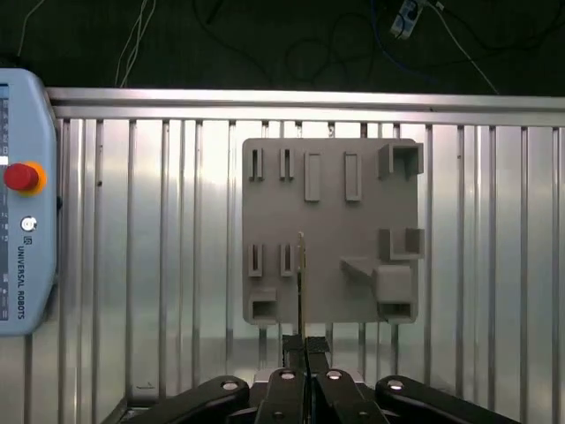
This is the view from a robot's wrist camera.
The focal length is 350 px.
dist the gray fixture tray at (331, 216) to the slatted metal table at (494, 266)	21.1 centimetres
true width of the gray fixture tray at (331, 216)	20.3 centimetres
